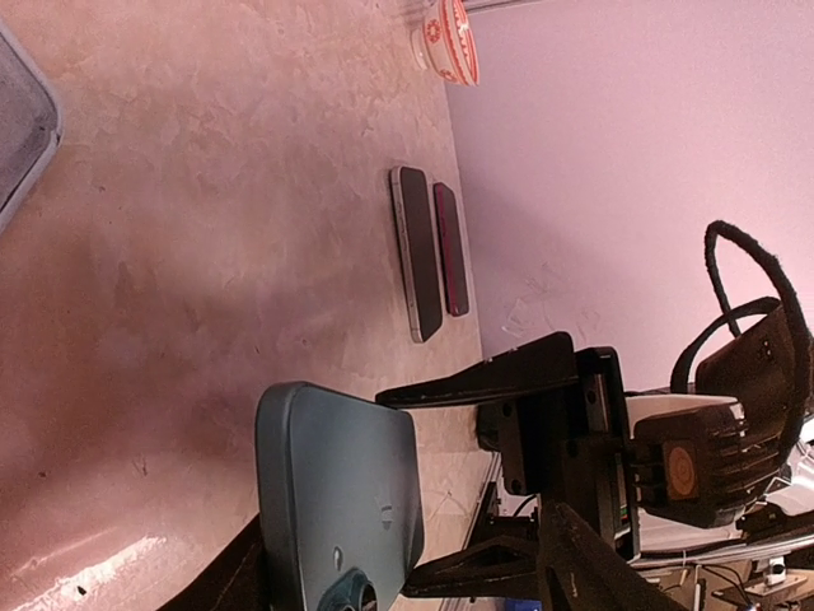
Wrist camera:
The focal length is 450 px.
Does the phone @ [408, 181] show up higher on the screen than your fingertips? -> Yes.
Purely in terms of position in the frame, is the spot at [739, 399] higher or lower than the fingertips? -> The spot at [739, 399] is higher in the frame.
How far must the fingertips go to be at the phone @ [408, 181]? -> Something like 30.9cm.
